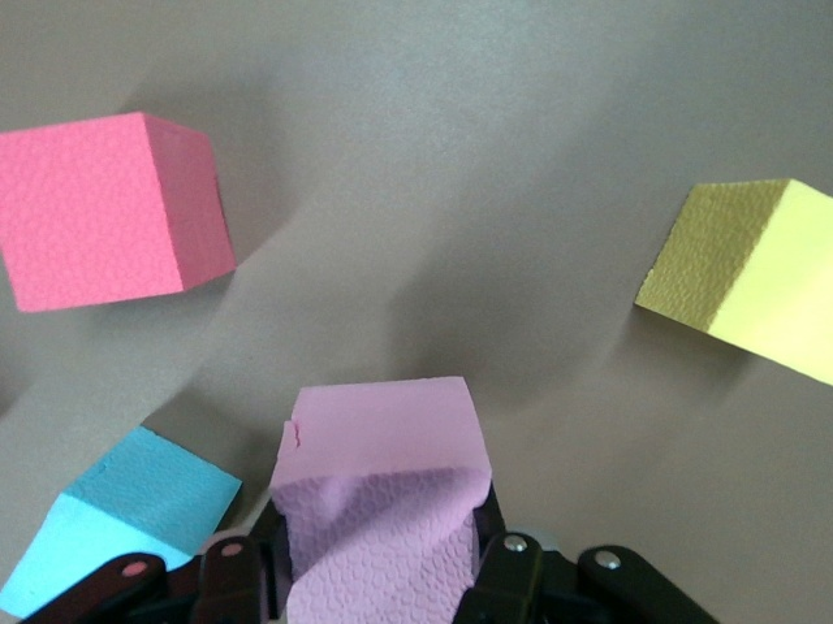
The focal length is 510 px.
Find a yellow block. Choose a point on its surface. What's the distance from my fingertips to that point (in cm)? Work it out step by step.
Where the fingertips would meet: pixel (386, 497), depth: about 16.4 cm
Yellow block: pixel (756, 274), depth: about 17.8 cm
Ahead = object depth - fingertip depth = 17.8 - 16.4 = 1.4 cm
Right of the fingertips: about 13.1 cm
Down from the fingertips: about -7.4 cm
Distance = sqrt(ahead^2 + right^2 + down^2) = sqrt(1.4^2 + 13.1^2 + (-7.4)^2) = 15.1 cm
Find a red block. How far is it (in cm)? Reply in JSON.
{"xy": [111, 207], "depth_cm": 16.9}
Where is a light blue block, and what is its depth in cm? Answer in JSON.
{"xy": [129, 512], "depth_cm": 20.1}
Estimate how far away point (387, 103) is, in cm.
21.9
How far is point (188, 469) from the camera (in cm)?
24.0
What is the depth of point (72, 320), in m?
0.237
